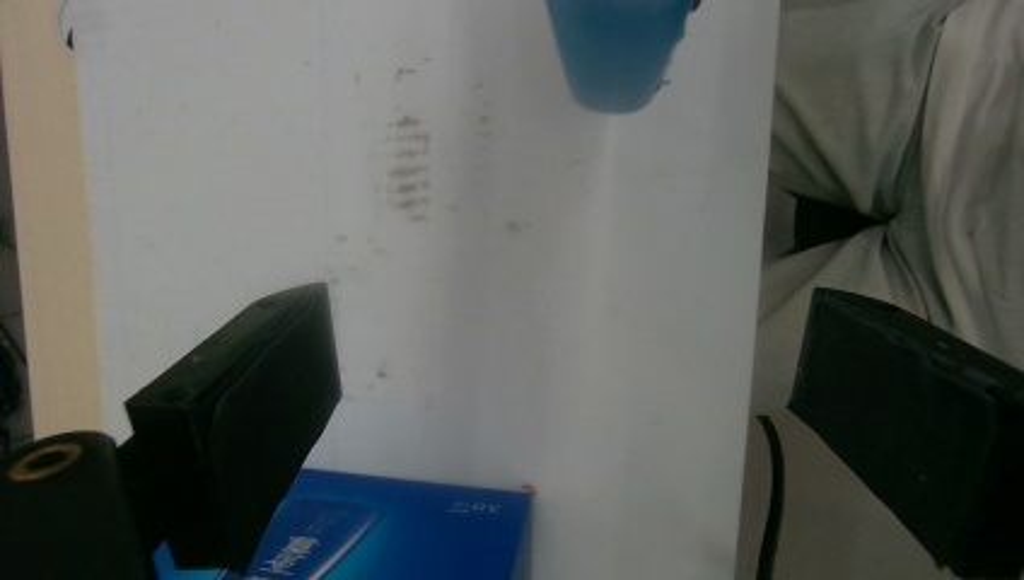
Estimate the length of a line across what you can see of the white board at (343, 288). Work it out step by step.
Physical size ≈ 49.7 cm
Edges: (97, 288), (757, 288)
Apparent size = 757 - 97 = 660 px
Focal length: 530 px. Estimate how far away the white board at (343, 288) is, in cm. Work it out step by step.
Distance from the camera = focal length · physical size / apparent size = 530 · 49.7 / 660 = 39.9 cm
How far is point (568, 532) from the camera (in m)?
0.379
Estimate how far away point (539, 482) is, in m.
0.378
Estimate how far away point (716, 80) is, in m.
0.331
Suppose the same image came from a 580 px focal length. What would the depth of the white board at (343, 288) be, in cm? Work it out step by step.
Distance from the camera = focal length · physical size / apparent size = 580 · 49.7 / 660 = 43.7 cm
